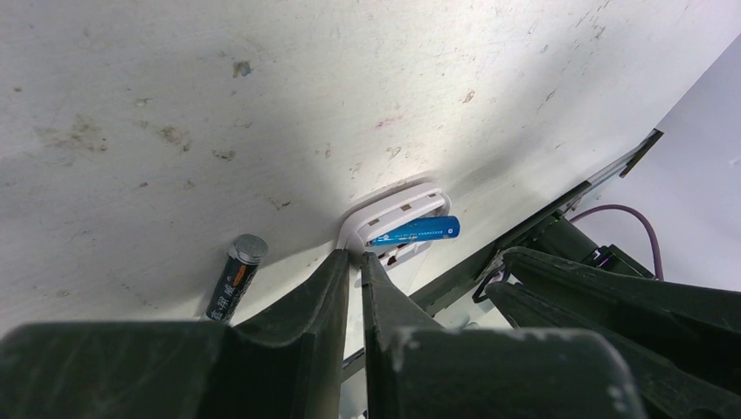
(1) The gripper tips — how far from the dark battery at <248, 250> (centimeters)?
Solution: 4.7 centimeters in a straight line.
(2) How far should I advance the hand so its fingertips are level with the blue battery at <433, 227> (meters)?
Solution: Still 0.017 meters.
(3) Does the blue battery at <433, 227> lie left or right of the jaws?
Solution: Right, that's it.
